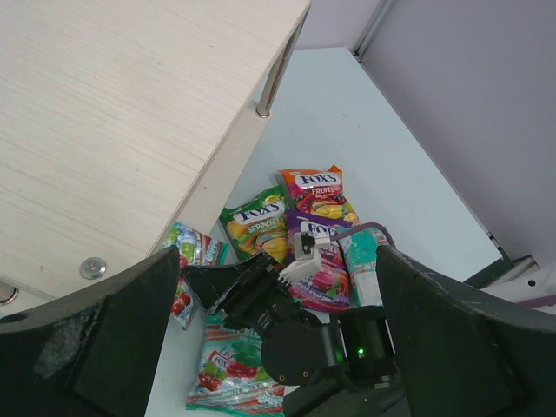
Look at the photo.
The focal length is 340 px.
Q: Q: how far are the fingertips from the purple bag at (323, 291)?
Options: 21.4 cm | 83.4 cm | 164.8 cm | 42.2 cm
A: 42.2 cm
